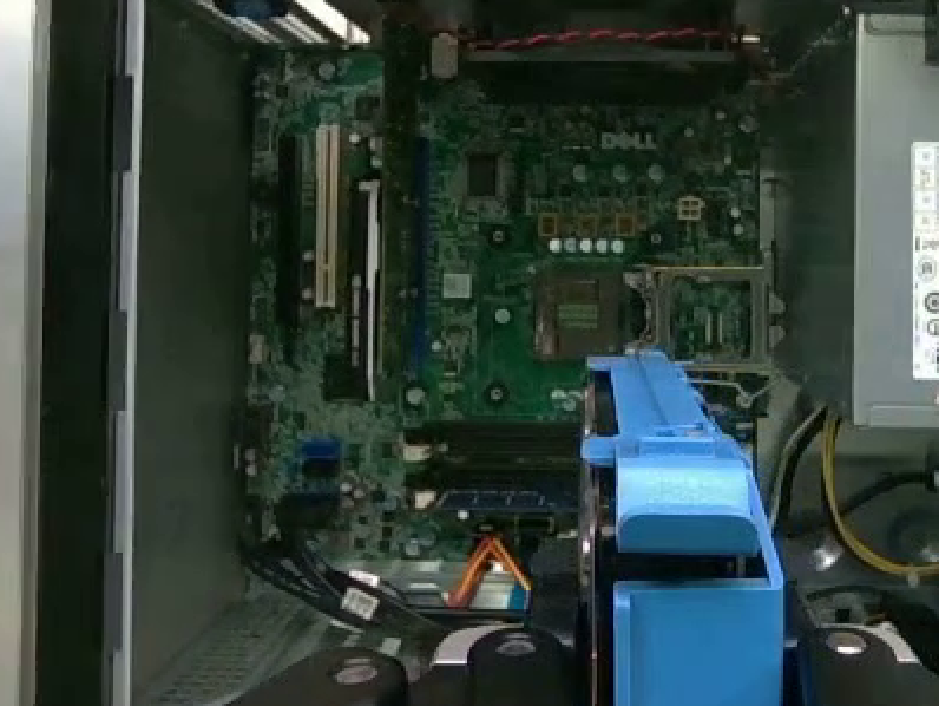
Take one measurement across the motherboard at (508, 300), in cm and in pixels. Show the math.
Physical span ≈ 24.4 cm
Endpoints: (251, 292), (770, 309)
Apparent span = √((770 − 251)² + (309 − 292)²) = 519 px
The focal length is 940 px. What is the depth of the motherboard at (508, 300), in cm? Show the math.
Depth = focal length × physical span ÷ apparent span = 940 × 24.4 ÷ 519 = 44.2 cm
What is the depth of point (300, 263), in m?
0.443
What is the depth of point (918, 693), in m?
0.107
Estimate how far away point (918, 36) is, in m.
0.308
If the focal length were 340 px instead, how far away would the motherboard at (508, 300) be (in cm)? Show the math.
Depth = focal length × physical span ÷ apparent span = 340 × 24.4 ÷ 519 = 16.0 cm
